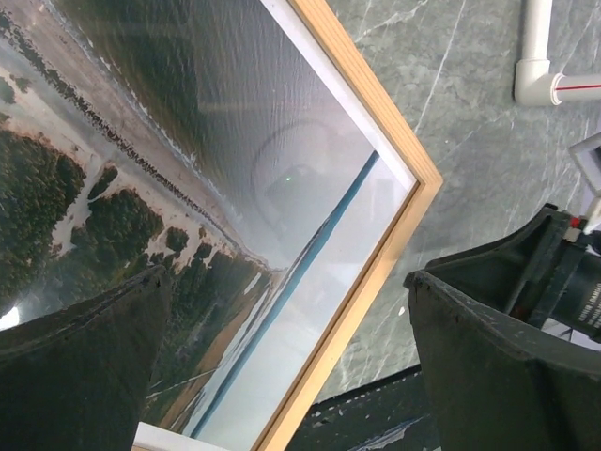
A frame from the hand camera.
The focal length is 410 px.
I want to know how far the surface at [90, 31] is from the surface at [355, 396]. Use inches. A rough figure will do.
Roughly 15 in.
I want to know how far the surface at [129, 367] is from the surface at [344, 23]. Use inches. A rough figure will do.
Roughly 12 in.
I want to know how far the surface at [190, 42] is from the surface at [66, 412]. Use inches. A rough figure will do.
Roughly 9 in.
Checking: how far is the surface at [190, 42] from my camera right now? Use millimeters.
Roughly 247 mm.
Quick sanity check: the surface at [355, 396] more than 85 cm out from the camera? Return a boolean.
False
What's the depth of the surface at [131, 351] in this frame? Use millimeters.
Roughly 115 mm.
